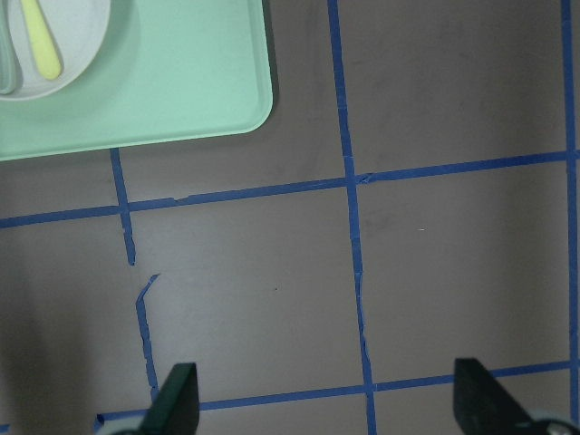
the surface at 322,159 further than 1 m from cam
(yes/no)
No.
